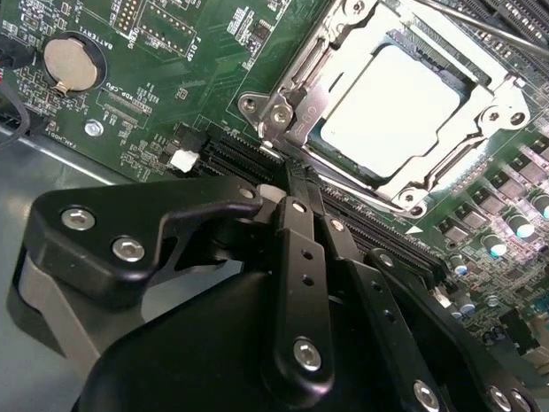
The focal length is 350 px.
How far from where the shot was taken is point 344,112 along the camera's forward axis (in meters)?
0.14

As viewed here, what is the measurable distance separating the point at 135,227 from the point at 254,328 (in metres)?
0.03

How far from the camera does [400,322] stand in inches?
3.29

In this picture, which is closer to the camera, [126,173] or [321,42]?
[321,42]

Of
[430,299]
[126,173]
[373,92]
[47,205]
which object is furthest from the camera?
[126,173]

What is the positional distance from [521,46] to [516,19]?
0.034ft

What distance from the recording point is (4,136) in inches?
5.72

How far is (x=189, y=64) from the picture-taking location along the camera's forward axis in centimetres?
13.6

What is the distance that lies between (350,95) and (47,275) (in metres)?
0.11

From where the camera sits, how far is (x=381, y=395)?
0.220 ft

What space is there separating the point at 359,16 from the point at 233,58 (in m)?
0.05

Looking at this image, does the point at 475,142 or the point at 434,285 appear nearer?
the point at 475,142

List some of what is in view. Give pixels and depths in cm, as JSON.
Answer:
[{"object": "cover", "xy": [424, 167], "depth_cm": 15.1}, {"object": "round coin battery", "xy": [69, 64], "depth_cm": 13.1}, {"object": "thin lever", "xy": [479, 25], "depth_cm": 12.3}, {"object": "green board", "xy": [202, 71], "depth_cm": 13.7}]

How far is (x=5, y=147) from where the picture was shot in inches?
5.58

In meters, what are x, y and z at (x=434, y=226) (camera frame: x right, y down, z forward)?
(0.080, 0.010, 0.176)

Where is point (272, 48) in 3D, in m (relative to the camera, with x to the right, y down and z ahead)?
(-0.001, -0.059, 0.131)

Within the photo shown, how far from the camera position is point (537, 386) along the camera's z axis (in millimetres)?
191

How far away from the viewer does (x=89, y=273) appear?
0.06 meters
